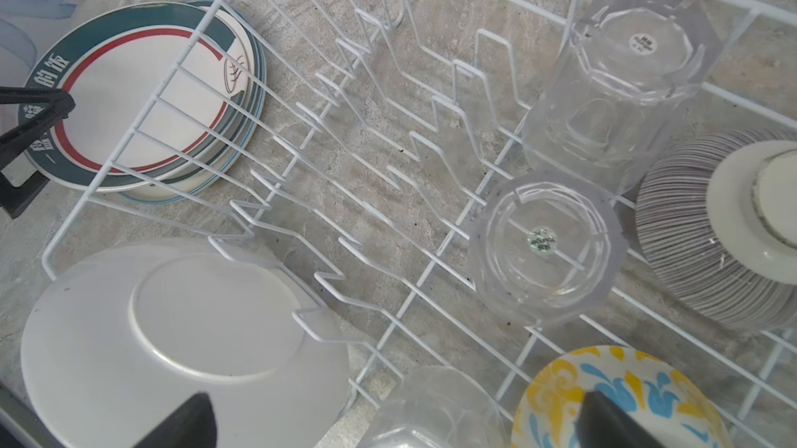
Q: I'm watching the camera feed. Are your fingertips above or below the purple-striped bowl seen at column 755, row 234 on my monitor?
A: Below
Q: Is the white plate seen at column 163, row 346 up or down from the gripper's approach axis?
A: Down
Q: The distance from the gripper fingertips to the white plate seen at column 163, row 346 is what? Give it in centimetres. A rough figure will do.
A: About 15 centimetres
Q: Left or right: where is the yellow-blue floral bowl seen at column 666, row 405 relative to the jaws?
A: Right
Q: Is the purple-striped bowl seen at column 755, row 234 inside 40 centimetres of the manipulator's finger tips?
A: Yes
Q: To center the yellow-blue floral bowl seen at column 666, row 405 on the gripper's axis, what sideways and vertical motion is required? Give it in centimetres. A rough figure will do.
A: 14 centimetres right / 9 centimetres down
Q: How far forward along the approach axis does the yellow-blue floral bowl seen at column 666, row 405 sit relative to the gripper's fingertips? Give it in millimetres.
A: About 64 millimetres
